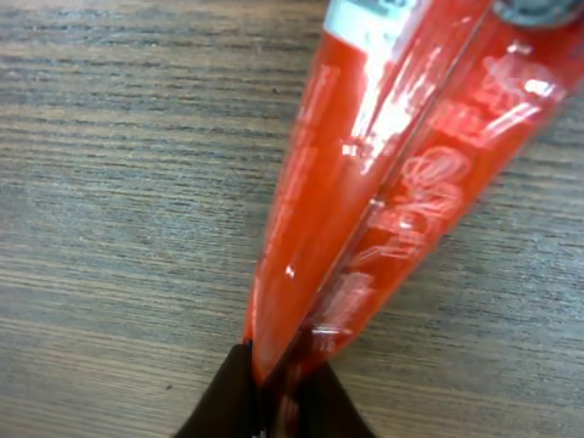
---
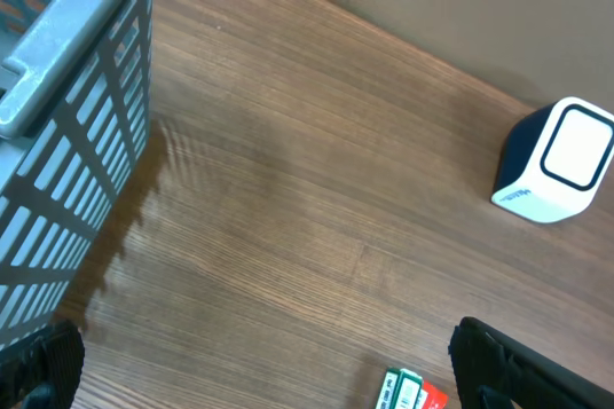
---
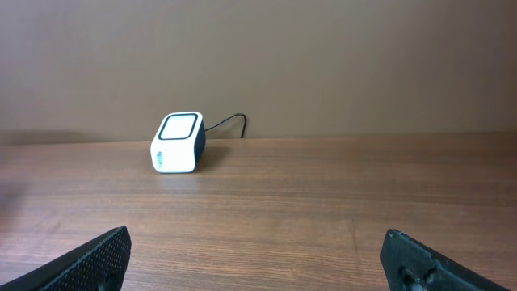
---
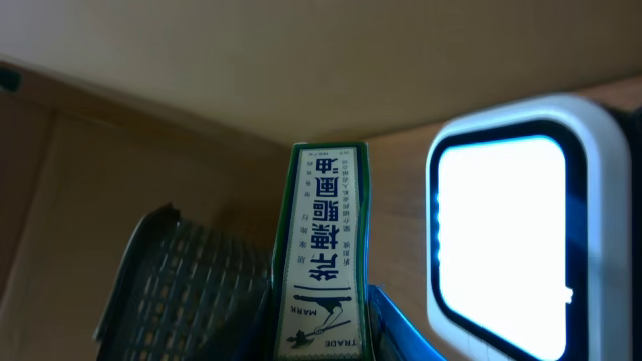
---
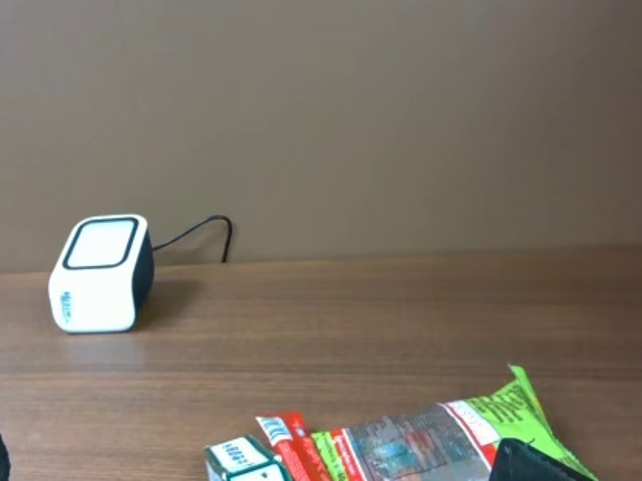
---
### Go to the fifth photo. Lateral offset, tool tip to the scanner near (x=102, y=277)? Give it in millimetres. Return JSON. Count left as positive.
{"left_mm": 148}

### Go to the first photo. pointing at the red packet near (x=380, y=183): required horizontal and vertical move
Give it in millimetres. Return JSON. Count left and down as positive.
{"left_mm": -17, "down_mm": -50}

